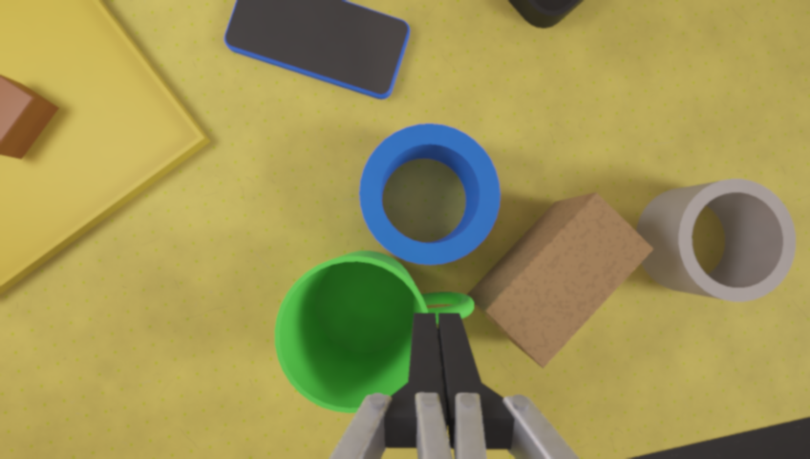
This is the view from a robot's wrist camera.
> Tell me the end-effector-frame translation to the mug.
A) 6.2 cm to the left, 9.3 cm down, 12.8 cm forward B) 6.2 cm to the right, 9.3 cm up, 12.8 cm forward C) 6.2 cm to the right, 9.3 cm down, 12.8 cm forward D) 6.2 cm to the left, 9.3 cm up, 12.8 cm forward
A
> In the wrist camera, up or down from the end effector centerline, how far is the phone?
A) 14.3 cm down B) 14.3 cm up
B
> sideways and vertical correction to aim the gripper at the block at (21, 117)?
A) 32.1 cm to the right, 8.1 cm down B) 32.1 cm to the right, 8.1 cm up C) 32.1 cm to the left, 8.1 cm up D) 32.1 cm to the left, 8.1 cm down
C
